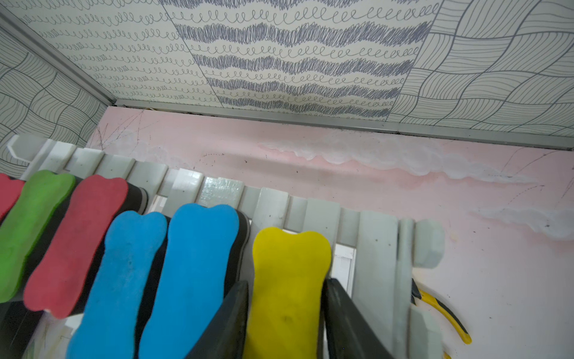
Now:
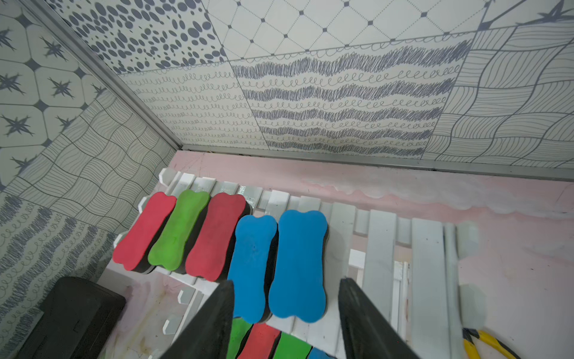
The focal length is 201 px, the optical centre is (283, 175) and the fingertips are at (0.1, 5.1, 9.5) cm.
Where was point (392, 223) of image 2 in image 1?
[335, 217]
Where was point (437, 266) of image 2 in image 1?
[385, 278]
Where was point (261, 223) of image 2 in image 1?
[144, 225]
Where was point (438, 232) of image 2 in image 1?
[392, 230]
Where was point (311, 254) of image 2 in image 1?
[211, 272]
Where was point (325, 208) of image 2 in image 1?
[250, 196]
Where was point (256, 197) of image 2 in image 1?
[156, 178]
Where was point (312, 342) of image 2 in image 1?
out of view
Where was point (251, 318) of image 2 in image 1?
out of view
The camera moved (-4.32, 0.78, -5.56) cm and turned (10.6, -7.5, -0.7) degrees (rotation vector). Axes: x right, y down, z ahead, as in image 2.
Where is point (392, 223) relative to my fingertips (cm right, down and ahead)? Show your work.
In image 1: (335, 217)
Lens distortion: small
Corrected for the turn = (335, 217) rotated by (-10.6, 7.5, 0.7) degrees = (368, 262)
Shift in y = 262 − 223 = 39 px
Pixels from centre = 262 − 175 = 87 px
Depth = (focal length × move down − pixels from centre × move ahead) / shift = (201 × 0.78 − 87 × (-5.56)) / 39 = (156.78 − (-483.72)) / 39 = 640.5 / 39 = 16.4 cm
Right of the camera ≈ 8.9 cm
Down from the camera ≈ 3.6 cm
From the fingertips = (right, down, depth) − fingertips = (8.9, 3.6, 16.4) − (0.1, 5.1, 9.5) = (8.8, -1.5, 6.9) cm
If I closed now, would that point be between the fingertips? no
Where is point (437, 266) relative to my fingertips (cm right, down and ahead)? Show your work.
In image 1: (385, 278)
Lens distortion: small
Corrected for the turn = (385, 278) rotated by (-10.6, 7.5, 0.7) degrees = (436, 345)
Shift in y = 345 − 266 = 79 px
Pixels from centre = 345 − 175 = 170 px
Depth = (focal length × move down − pixels from centre × move ahead) / shift = (201 × 0.78 − 170 × (-5.56)) / 79 = (156.78 − (-945.2)) / 79 = 1101.98 / 79 = 13.9 cm
Right of the camera ≈ 10.6 cm
Down from the camera ≈ 5.9 cm
From the fingertips = (right, down, depth) − fingertips = (10.6, 5.9, 13.9) − (0.1, 5.1, 9.5) = (10.5, 0.8, 4.4) cm
If I closed now, would that point be between the fingertips? no
